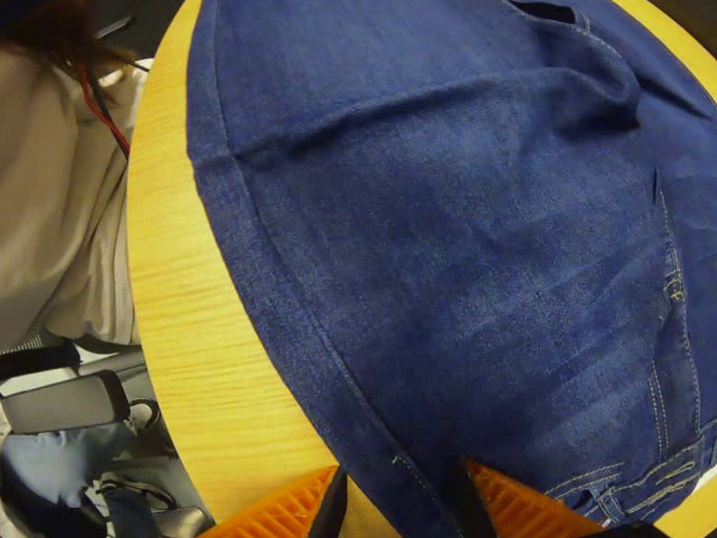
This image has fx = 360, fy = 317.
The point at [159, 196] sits 12.4 cm from the camera.
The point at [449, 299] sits 11.8 cm from the camera.
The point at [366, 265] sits 11.8 cm from the camera.
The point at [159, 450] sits 68.2 cm from the camera.
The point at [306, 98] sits 12.6 cm from the camera.
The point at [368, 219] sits 12.0 cm from the camera.
